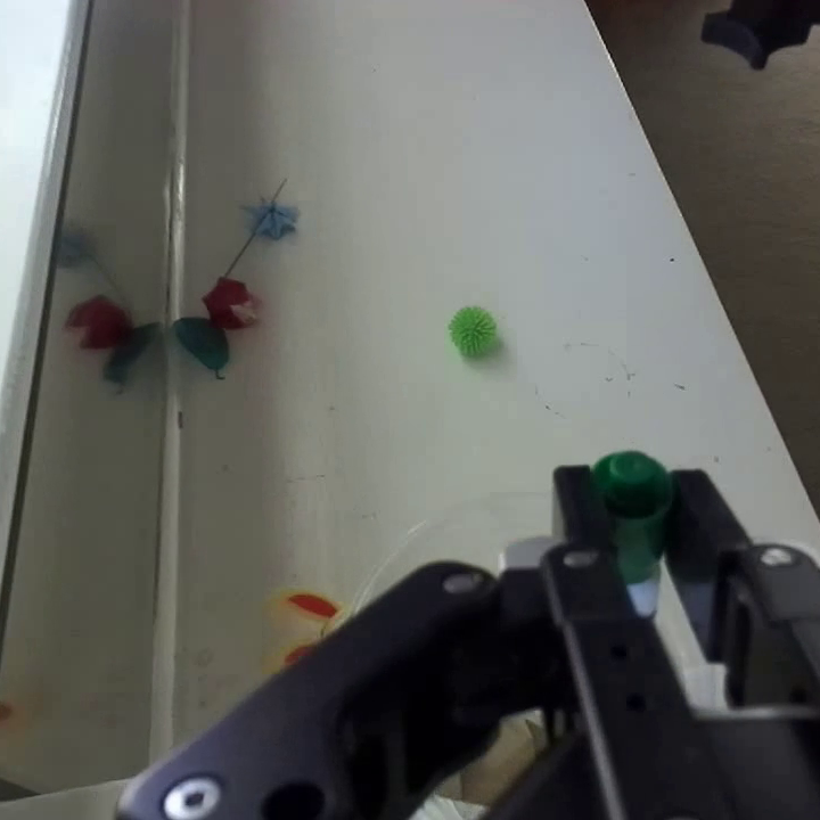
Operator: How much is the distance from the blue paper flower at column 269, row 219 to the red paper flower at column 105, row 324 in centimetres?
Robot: About 17.0 centimeters apart.
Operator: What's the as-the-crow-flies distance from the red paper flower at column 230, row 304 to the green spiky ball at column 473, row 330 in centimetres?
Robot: About 19.8 centimeters, straight-line.
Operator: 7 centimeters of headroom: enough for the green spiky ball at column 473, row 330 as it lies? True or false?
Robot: True
